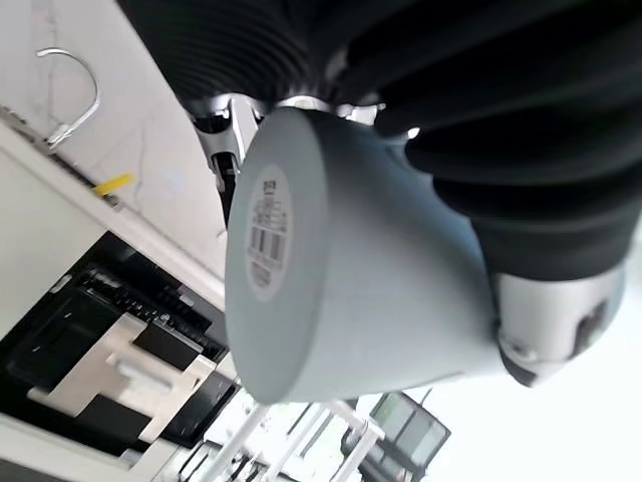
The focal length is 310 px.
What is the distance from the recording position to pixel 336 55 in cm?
6.2

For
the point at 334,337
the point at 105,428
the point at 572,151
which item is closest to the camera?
the point at 572,151

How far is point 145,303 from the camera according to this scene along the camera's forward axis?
3.331ft

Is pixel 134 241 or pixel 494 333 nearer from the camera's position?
pixel 494 333

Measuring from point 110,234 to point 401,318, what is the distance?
1.086 m

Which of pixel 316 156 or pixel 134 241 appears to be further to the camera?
pixel 134 241

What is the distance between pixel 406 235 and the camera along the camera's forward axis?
0.261 feet

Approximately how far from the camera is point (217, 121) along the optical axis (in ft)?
0.358

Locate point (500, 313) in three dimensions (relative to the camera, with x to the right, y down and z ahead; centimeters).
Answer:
(5.0, 1.6, 9.0)

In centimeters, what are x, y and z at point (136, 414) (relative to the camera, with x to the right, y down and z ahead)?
(-50.7, 41.8, 84.2)

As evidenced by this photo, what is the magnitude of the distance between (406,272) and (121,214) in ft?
3.552

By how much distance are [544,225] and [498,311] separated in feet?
0.123

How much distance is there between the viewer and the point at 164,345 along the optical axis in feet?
2.735

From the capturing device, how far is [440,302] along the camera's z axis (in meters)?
0.084

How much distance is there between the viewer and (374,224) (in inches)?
3.00

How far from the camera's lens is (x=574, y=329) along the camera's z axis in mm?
78

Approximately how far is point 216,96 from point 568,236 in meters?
0.096

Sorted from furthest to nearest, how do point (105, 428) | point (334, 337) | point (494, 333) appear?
point (105, 428), point (494, 333), point (334, 337)

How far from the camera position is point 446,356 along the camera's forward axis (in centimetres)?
9.0

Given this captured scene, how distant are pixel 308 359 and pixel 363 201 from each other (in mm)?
39

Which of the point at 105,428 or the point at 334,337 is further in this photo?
the point at 105,428

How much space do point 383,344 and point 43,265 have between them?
3.734 ft

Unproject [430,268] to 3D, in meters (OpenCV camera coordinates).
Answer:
(0.027, 0.003, 0.082)
